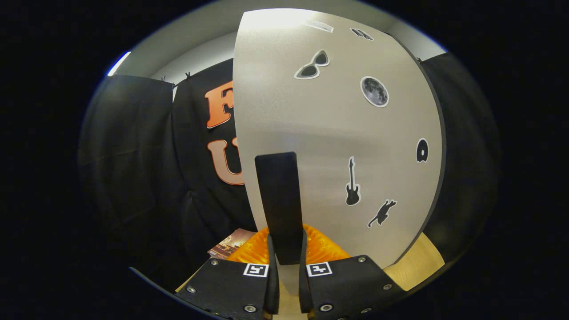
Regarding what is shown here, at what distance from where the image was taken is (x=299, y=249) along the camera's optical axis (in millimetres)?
128

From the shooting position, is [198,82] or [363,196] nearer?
[363,196]

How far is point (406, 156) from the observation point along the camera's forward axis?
0.173m

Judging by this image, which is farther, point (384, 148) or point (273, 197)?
point (384, 148)

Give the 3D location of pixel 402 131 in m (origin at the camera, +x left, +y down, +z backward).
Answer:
(-0.175, -0.060, -0.166)

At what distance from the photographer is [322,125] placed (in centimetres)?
15.8

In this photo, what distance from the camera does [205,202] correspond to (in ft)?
2.040

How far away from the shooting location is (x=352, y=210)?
0.180m

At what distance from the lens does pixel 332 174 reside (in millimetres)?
168

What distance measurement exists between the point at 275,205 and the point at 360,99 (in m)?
0.178

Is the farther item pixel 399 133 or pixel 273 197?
pixel 399 133

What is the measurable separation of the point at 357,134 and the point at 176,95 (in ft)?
3.444

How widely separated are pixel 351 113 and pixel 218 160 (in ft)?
2.042

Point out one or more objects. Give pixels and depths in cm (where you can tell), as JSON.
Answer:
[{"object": "black door handle", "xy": [280, 204], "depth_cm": 12.2}, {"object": "pale grey shoe cabinet door", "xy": [329, 133], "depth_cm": 16.0}, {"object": "cat", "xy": [382, 212]}, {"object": "moon", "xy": [374, 91]}, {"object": "guitar", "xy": [350, 186], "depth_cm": 17.4}]

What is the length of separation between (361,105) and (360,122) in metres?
0.027

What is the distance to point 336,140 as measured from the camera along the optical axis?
163 mm

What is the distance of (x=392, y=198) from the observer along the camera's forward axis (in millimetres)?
185

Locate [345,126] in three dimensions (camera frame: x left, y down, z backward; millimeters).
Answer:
(-69, -55, -161)
